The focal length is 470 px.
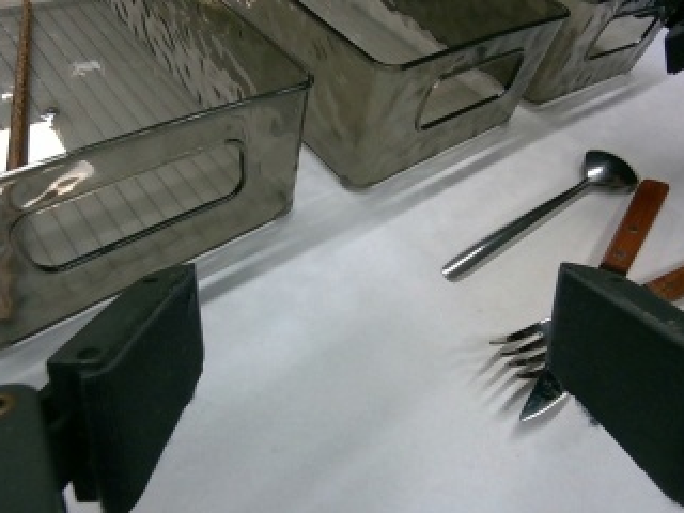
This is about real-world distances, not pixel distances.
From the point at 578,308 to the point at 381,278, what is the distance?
139mm

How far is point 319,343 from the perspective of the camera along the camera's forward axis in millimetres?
199

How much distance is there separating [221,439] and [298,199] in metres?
0.127

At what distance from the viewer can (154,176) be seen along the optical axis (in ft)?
0.777

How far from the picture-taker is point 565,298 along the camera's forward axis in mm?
92

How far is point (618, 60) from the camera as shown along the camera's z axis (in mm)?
371

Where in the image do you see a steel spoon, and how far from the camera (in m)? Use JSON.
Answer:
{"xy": [529, 219], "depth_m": 0.265}

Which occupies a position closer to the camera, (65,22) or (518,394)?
(518,394)

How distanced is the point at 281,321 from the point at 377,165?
101 millimetres

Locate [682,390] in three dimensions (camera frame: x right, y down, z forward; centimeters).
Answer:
(5.0, 2.0, 6.7)

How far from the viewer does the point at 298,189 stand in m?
0.253

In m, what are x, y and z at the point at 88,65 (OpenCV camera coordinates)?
(-0.158, -0.120, 0.287)

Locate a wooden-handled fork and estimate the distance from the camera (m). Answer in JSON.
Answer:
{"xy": [520, 338], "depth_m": 0.214}

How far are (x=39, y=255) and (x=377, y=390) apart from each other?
15.7 cm

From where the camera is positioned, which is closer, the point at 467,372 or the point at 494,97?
the point at 467,372

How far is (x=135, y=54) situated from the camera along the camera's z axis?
0.300 metres

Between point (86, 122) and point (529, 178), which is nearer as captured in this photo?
point (86, 122)

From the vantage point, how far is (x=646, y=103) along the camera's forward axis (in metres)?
0.378

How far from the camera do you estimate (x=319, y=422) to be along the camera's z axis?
0.178 meters
